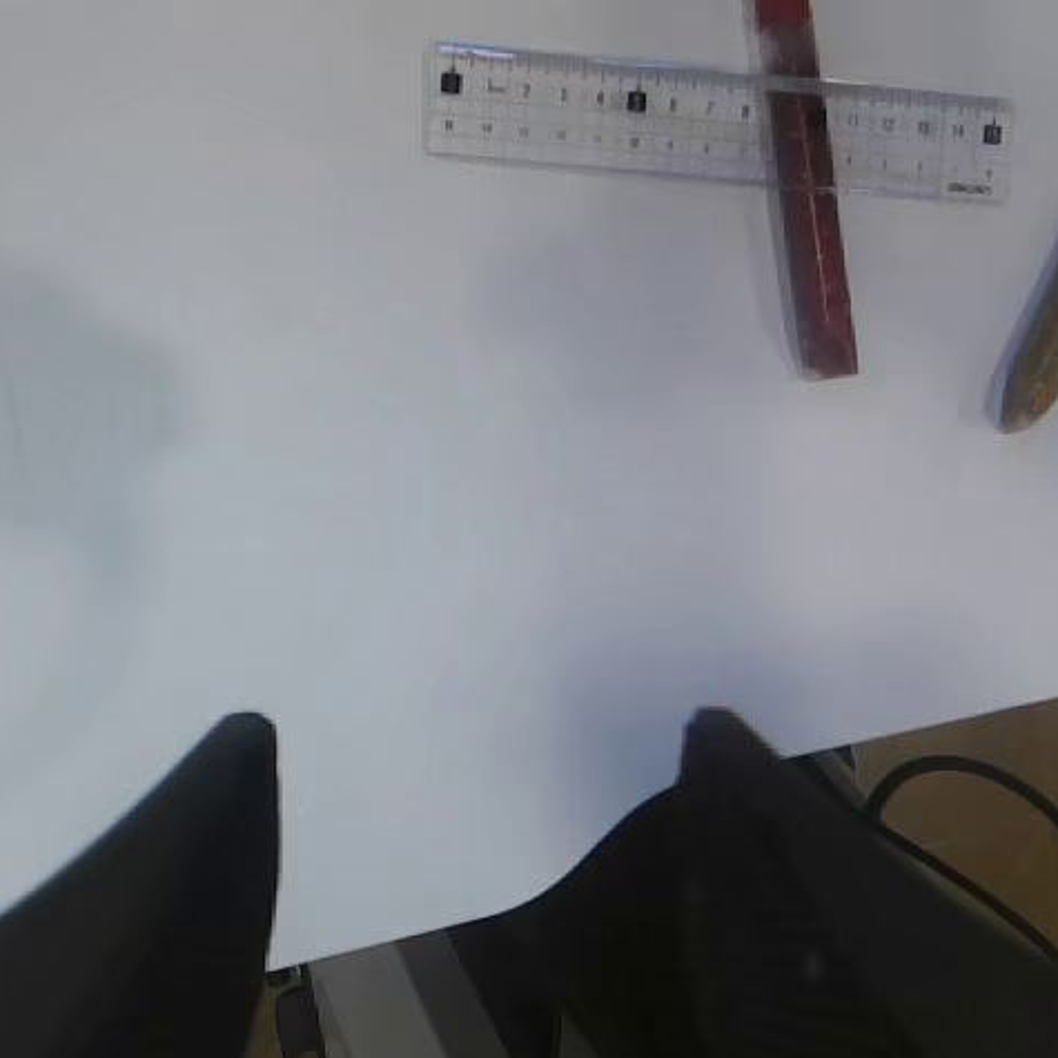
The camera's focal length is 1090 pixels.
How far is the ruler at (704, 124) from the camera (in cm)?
30.5
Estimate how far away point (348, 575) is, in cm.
29.7
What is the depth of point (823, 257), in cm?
31.0
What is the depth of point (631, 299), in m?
0.310
